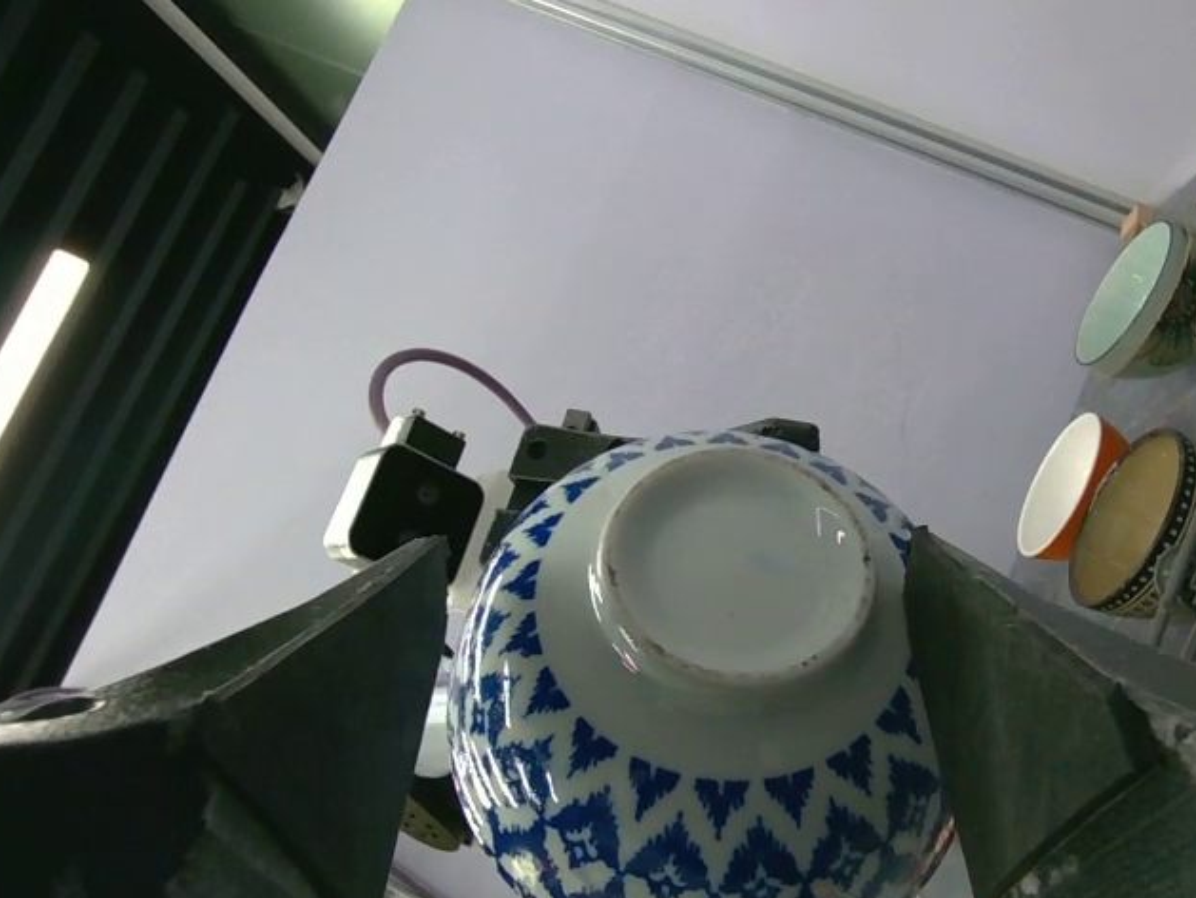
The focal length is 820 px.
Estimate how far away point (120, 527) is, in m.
2.529
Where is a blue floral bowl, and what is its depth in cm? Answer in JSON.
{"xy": [696, 771], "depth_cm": 12.2}
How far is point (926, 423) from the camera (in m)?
0.921
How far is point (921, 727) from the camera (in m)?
0.130
